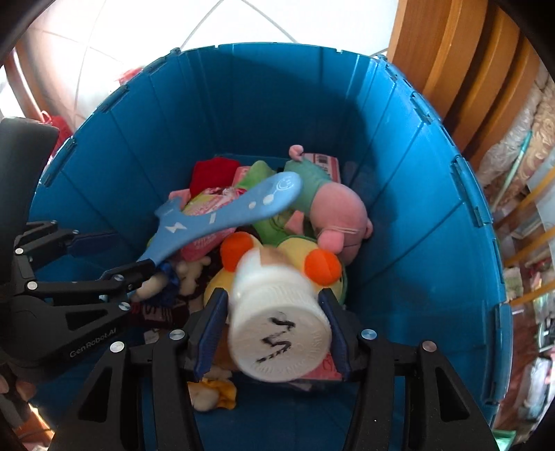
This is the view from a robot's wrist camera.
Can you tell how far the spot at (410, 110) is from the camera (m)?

0.177 metres.

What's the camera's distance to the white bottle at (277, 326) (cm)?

8.3 centimetres.

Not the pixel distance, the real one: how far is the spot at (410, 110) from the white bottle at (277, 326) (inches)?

10.2 inches.

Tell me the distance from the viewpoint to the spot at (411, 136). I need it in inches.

7.1 inches.

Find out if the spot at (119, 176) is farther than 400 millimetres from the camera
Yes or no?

No.

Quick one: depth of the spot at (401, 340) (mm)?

158 millimetres.

